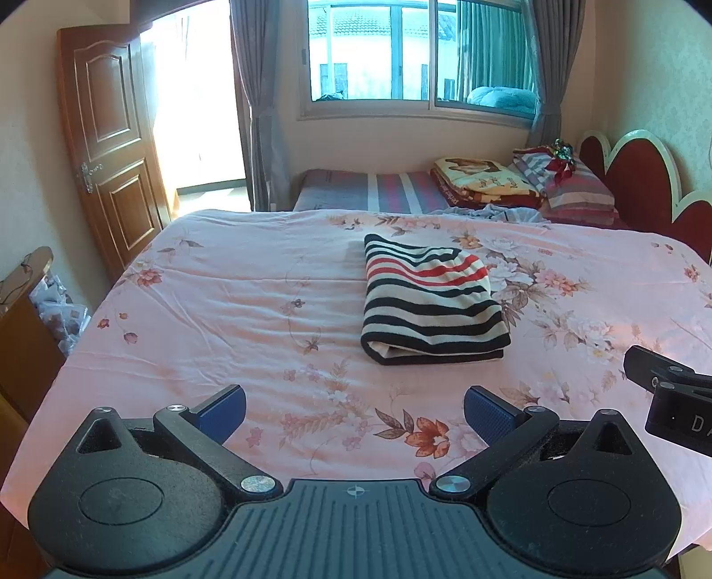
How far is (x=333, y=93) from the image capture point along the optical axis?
191.7cm

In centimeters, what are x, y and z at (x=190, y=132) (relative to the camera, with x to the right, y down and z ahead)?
(-177.8, -188.0, 287.7)

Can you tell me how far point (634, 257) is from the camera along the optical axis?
0.687m

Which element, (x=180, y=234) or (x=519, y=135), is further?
(x=519, y=135)

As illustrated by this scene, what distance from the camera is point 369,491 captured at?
0.198 ft

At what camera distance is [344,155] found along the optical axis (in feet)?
6.660

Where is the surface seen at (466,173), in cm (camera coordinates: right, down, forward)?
(62.5, -76.3, 171.0)

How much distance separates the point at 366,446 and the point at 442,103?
223.6cm

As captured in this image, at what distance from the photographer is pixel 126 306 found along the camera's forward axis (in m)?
0.509

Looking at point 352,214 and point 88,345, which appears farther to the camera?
point 352,214

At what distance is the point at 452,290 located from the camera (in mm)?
513

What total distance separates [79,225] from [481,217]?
2.233m

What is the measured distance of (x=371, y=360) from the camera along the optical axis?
1.525 ft

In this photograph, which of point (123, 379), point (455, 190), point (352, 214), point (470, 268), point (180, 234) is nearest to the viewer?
point (123, 379)

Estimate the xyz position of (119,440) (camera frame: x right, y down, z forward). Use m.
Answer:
(-0.063, 0.035, 0.067)

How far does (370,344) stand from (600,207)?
1.705 metres

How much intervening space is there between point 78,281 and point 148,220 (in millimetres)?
742

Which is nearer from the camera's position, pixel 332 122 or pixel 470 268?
pixel 470 268

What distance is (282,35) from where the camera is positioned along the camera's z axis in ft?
5.006

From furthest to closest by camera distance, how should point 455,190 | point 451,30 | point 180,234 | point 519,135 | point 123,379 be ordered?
point 451,30 → point 519,135 → point 455,190 → point 180,234 → point 123,379

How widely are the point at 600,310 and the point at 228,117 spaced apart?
3.543 meters

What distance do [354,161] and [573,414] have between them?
2042 millimetres

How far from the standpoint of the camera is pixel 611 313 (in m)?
0.521
